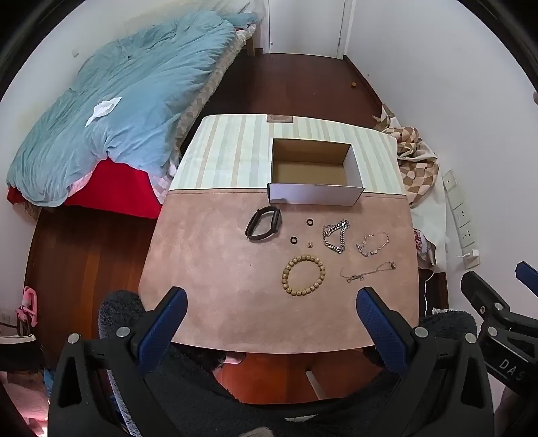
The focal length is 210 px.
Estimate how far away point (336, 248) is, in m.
0.376
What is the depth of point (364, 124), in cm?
120.2
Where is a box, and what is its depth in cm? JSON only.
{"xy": [311, 172], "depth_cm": 44.9}
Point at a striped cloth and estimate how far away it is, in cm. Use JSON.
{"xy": [228, 152], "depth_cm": 47.9}
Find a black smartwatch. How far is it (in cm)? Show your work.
Position in the image: (277, 219)
Opposite edges: (246, 229), (281, 216)
Size in the image = √((281 - 246)² + (229 - 216)²) = 37 px
True size ≈ 7.0 cm
Distance = focal length × true size / size in the image = 210 × 7.0 / 37 = 39.7 cm
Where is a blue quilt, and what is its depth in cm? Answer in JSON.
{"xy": [157, 69], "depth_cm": 50.7}
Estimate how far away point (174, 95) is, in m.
0.451
